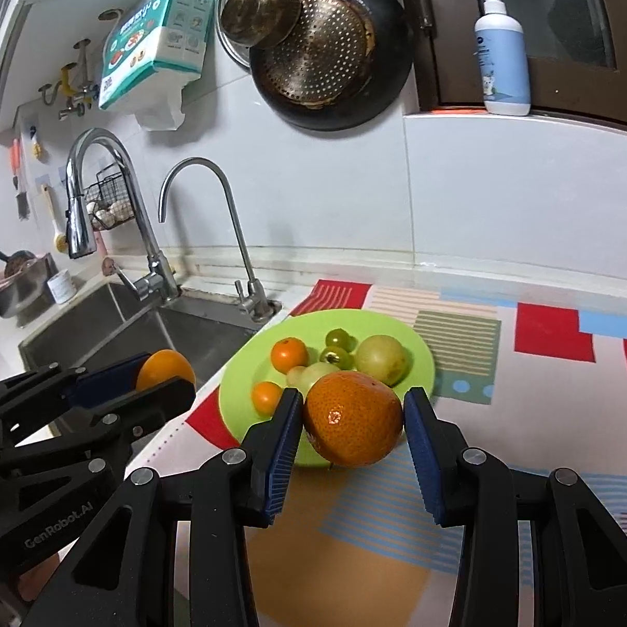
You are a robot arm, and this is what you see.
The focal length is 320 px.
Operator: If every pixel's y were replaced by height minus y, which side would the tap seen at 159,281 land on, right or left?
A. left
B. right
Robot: A
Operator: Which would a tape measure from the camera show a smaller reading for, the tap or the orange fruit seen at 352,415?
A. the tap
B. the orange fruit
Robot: B
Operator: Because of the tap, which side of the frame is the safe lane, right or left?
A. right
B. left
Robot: A
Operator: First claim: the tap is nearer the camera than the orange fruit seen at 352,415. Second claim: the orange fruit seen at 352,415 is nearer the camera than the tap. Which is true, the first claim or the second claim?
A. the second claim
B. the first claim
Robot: A
